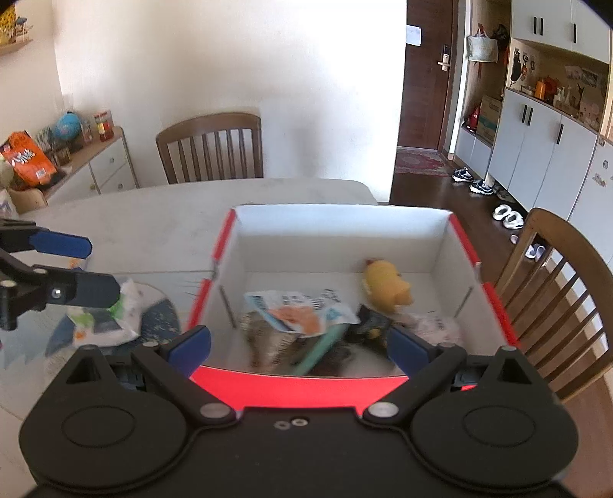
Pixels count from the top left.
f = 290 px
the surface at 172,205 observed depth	55.6 cm
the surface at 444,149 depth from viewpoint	259.3 cm
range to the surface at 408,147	270.6 cm
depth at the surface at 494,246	157.4 cm
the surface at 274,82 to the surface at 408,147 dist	218.4 cm
